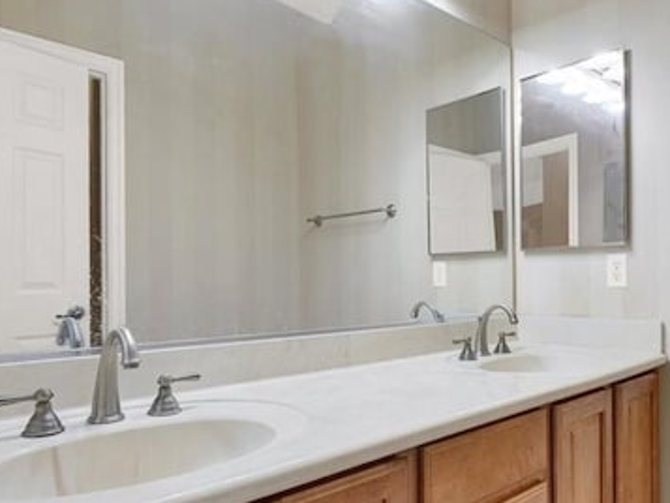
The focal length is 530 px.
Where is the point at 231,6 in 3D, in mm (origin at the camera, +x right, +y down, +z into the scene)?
(-254, -629, 1433)

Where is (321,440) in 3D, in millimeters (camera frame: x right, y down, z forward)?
(-16, 299, 845)

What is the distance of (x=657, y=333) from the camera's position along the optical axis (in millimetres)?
1547

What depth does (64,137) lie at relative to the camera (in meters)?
1.19

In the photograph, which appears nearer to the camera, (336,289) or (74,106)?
(74,106)

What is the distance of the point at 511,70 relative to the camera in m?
2.05

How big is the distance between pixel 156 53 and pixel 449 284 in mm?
1153

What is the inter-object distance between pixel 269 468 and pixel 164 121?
0.88 meters

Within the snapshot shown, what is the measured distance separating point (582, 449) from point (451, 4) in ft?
5.10

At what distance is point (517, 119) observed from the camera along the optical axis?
204 cm

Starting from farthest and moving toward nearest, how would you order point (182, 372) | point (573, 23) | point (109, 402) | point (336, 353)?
1. point (573, 23)
2. point (336, 353)
3. point (182, 372)
4. point (109, 402)

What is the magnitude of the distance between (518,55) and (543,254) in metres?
0.80

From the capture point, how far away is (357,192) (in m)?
1.66

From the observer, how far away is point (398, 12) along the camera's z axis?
178cm

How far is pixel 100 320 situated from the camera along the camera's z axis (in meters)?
1.20

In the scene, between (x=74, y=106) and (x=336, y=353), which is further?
(x=336, y=353)

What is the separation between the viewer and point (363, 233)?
165 centimetres

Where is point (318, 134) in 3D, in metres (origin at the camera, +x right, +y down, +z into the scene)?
(-0.04, -0.34, 1.58)

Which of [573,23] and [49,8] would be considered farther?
[573,23]

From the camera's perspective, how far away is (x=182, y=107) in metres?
1.34

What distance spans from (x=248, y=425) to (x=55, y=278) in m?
0.50

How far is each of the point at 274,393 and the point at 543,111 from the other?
4.68ft

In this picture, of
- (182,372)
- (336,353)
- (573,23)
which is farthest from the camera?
(573,23)
